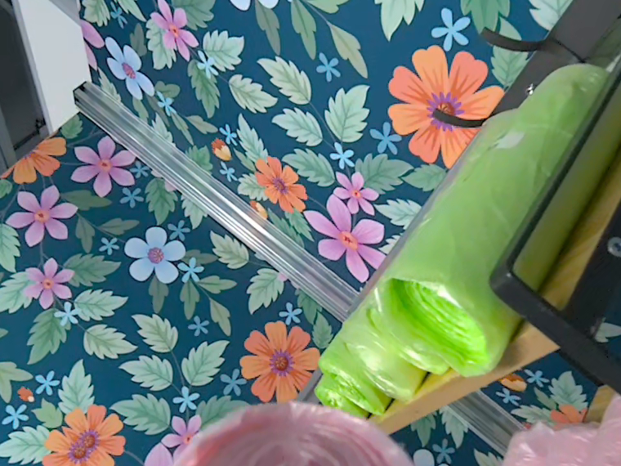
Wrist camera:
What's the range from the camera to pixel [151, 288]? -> about 76.7 cm
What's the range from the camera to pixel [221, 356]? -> about 74.8 cm
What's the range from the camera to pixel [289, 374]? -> about 76.5 cm
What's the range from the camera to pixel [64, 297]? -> about 72.1 cm
